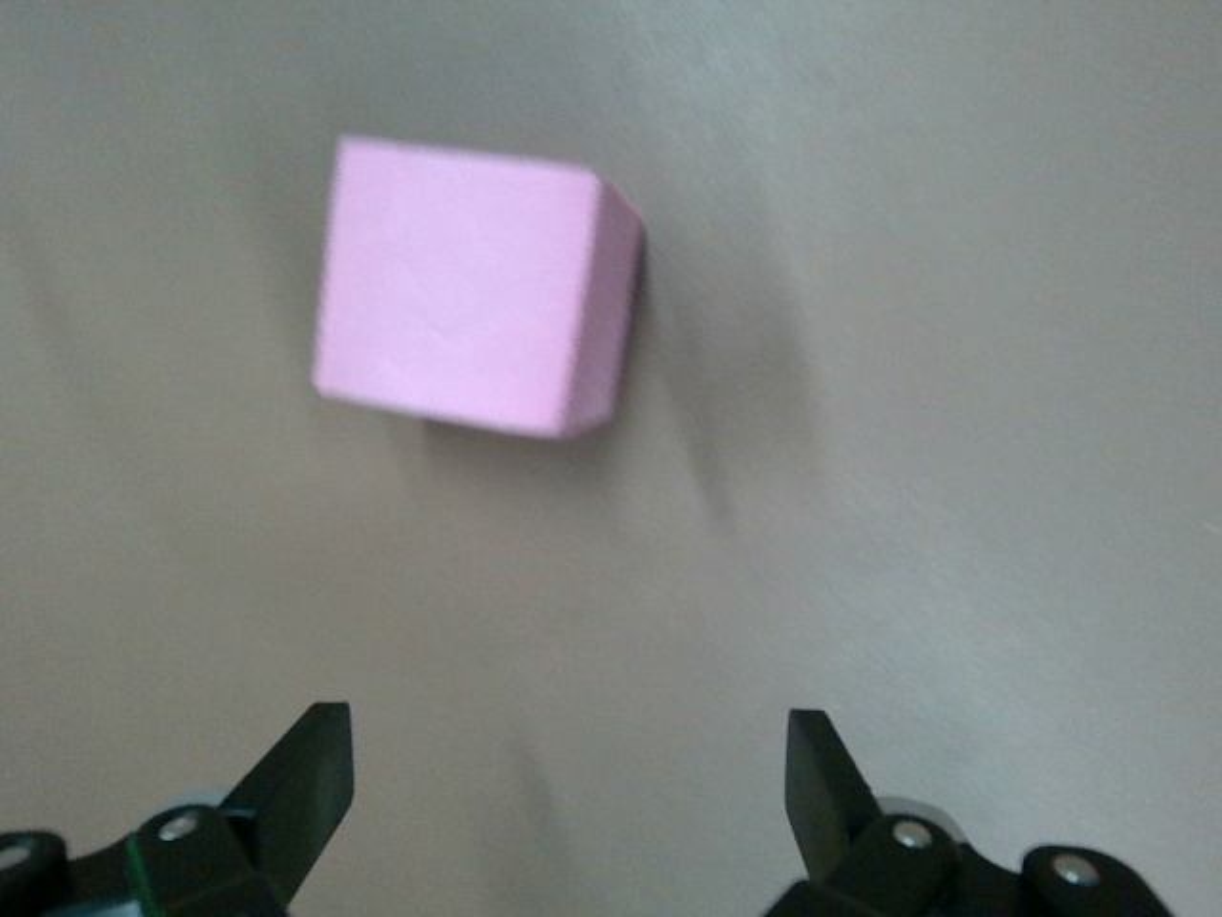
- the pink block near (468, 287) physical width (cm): 8.5
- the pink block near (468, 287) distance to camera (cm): 17.2
